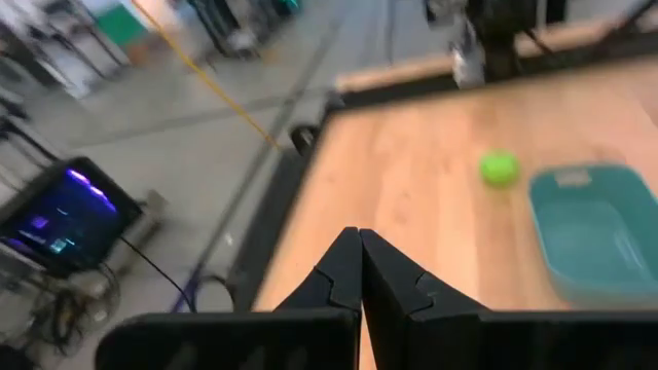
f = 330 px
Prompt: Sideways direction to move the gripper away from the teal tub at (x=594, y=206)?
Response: Left

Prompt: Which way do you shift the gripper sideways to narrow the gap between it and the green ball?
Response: Right

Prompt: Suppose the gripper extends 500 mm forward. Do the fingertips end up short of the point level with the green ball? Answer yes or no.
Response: No

